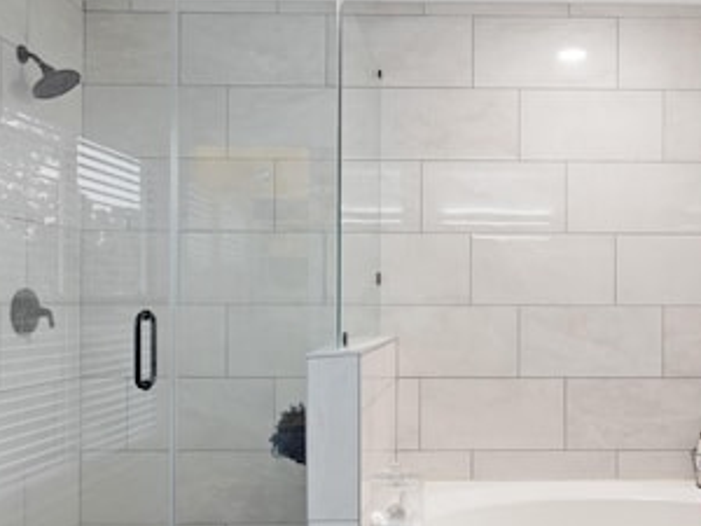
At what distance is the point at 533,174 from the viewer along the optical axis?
3.45 meters

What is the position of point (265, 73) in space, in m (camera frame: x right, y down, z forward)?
(-0.24, -0.55, 2.60)

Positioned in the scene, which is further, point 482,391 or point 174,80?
point 482,391

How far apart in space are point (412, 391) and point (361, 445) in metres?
1.03

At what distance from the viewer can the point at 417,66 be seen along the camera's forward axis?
354 cm

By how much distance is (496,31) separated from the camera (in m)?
3.49

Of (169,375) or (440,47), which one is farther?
(440,47)

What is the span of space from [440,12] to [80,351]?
6.36 feet

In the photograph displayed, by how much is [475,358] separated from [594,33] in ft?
4.66

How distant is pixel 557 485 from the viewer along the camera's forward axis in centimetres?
333

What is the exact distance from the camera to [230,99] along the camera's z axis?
2594 millimetres

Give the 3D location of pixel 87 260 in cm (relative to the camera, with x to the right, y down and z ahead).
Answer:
(-76, 0, 266)

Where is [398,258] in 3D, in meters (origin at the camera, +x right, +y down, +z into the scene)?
(0.20, -0.02, 3.52)

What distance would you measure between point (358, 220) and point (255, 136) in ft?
2.11

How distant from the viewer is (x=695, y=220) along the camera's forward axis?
3.36 m

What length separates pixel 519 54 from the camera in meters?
3.48

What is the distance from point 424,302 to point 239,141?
1225 mm

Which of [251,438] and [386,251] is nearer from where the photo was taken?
[251,438]

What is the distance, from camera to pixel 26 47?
277 centimetres

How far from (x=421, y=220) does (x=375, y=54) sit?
27.4 inches

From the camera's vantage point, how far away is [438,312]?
349 cm
